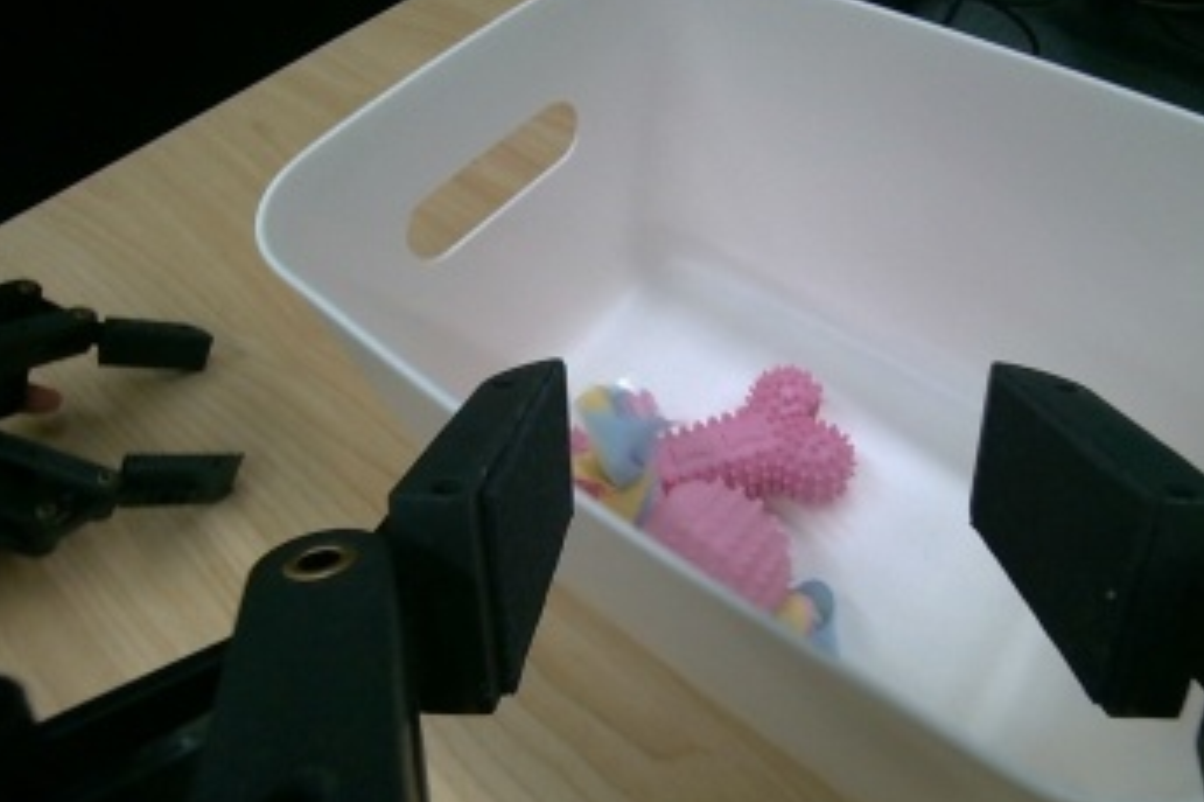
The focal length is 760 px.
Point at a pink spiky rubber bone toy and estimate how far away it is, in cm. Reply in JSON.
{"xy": [768, 450], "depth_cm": 28.1}
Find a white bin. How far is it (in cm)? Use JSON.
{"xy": [852, 197], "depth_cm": 29.6}
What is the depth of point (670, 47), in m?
0.29
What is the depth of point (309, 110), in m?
0.46
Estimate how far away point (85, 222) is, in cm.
41.6
